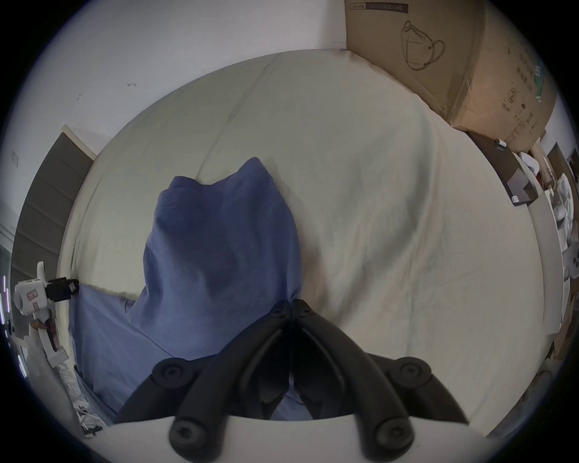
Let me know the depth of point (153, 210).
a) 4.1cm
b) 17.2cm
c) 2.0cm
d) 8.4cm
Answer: b)
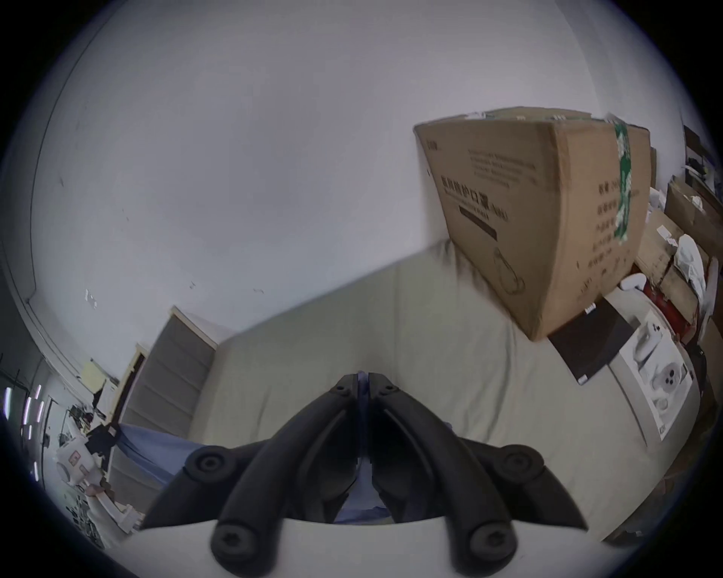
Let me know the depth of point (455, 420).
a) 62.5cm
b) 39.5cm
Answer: b)
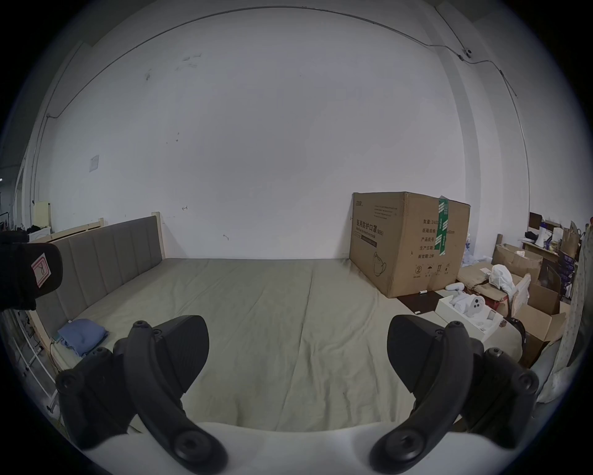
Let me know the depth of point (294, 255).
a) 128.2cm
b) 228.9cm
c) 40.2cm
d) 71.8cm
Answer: a)
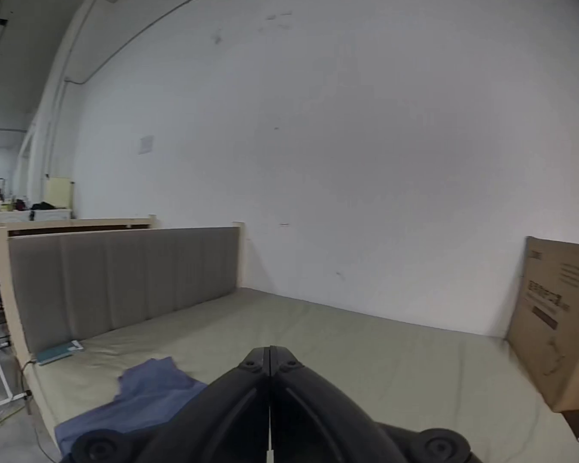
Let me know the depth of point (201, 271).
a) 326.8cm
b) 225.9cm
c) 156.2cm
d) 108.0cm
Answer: d)
